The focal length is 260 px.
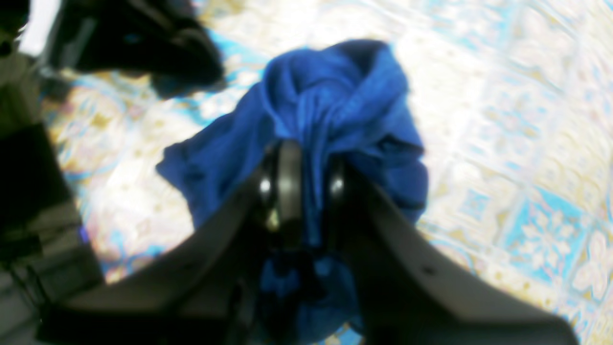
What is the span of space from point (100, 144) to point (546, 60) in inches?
17.24

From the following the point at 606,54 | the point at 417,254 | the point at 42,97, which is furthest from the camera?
the point at 606,54

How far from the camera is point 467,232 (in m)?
0.258

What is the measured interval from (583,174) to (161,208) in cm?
42.4

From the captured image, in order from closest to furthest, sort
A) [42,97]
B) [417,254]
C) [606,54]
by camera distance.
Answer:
[417,254]
[42,97]
[606,54]

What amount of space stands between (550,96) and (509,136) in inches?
2.47

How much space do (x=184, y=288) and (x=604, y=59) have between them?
1.411 ft

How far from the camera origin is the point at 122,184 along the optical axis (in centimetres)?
23.2

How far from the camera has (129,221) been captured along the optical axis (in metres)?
0.233

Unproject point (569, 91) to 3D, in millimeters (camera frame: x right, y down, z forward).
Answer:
(272, -84, 268)

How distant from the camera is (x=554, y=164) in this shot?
26.7 cm

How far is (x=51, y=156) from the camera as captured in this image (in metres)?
0.226

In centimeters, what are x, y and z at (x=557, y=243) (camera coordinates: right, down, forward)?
(26.0, 7.3, 26.9)

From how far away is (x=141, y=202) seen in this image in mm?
234

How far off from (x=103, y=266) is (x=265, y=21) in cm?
26.4

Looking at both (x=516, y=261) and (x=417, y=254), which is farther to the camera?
(x=516, y=261)

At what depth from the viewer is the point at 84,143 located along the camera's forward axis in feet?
0.751

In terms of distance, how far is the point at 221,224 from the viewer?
0.244 feet

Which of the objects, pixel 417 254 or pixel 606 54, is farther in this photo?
pixel 606 54

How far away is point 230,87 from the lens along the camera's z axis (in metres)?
0.239

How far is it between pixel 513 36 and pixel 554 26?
49mm

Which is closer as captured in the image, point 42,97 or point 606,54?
point 42,97

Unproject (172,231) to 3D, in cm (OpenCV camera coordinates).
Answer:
(-12.2, 5.3, 23.7)
